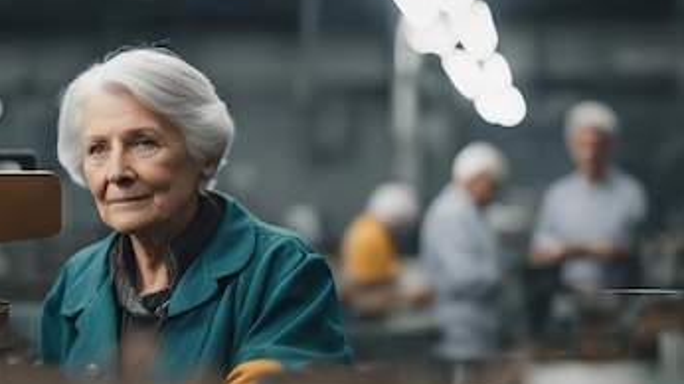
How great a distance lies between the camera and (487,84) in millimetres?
6543

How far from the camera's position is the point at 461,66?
5.75 metres

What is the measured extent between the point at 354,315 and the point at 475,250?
1243mm

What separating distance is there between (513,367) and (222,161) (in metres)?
1.15

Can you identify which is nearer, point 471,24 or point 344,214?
point 471,24

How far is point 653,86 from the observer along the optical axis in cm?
924

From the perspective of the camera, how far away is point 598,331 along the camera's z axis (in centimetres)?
180

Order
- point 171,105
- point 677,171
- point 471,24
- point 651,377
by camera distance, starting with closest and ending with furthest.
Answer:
point 651,377, point 171,105, point 471,24, point 677,171

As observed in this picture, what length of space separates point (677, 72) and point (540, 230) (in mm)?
3526

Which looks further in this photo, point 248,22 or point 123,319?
point 248,22

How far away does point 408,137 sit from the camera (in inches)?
370

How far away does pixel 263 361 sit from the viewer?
77.5 inches

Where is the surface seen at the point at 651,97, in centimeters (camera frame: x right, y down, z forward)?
(230, -70, 922)

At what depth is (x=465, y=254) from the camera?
5.63 metres

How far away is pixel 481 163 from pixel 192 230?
3.48 metres

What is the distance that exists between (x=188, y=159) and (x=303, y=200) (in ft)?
24.8

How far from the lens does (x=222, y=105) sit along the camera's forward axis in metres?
2.38

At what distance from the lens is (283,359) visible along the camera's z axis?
2042 millimetres

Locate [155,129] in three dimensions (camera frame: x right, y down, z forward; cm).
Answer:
(-35, -12, 226)

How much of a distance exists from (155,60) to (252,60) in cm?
792

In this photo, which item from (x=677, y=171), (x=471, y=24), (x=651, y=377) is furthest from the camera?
(x=677, y=171)

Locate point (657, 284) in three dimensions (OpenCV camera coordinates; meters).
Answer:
(1.71, 0.50, 6.71)

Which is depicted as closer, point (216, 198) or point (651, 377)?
point (651, 377)
